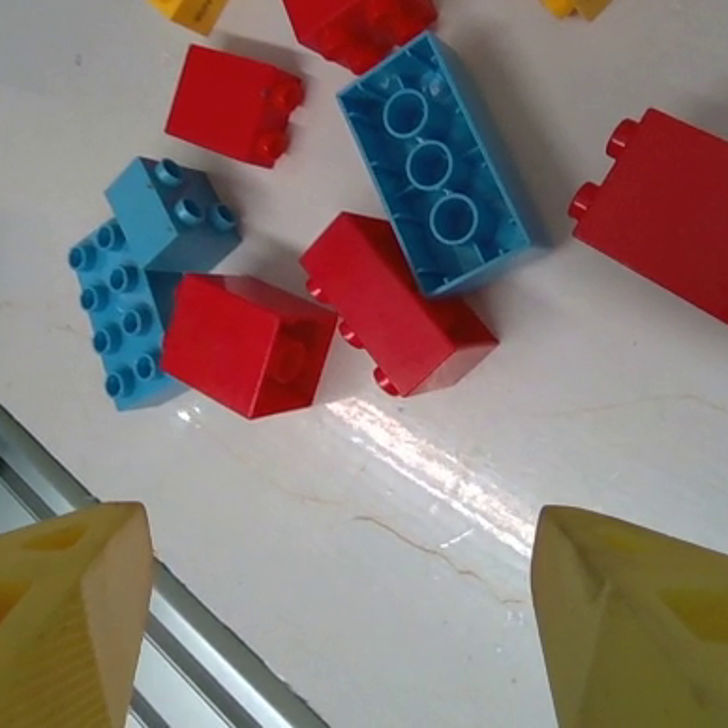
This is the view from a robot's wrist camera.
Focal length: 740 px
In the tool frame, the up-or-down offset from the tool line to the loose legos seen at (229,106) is 15 mm up.
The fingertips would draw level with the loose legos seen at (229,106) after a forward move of 167 mm.
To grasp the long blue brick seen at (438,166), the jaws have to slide right.
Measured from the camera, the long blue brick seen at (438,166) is 199 mm away.
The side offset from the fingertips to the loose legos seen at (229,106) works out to 36 mm left.
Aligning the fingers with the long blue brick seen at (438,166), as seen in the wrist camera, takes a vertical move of 10 mm up.
